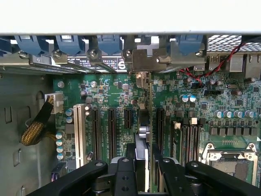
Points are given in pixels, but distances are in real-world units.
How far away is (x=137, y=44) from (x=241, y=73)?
0.15 meters

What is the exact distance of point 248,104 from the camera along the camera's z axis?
206mm

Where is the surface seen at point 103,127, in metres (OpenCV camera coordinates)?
(-0.035, 0.037, 0.209)

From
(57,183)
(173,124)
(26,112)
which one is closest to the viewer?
(57,183)

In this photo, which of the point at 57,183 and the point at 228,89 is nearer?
the point at 57,183

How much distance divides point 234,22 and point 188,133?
0.574ft

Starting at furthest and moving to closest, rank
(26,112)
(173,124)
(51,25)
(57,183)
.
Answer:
1. (173,124)
2. (26,112)
3. (57,183)
4. (51,25)

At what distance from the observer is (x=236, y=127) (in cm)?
20.6

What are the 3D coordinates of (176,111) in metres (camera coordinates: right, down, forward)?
(0.059, 0.015, 0.206)

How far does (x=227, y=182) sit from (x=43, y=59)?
0.13 m

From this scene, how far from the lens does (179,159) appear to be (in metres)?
0.21

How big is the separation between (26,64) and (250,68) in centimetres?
20.7

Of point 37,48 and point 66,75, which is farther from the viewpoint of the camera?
point 66,75

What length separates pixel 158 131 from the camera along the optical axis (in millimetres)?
206

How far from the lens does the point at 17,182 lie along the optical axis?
0.15m

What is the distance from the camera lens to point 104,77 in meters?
0.20

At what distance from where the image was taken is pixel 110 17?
0.163 ft

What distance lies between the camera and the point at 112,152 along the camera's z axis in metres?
0.21

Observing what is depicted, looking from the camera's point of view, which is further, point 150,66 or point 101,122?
point 101,122

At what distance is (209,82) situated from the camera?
0.652 ft

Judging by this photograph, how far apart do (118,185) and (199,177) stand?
0.05 metres

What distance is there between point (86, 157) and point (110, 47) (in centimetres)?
16.9

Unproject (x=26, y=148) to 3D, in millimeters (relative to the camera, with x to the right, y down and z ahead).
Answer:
(-107, 50, 163)
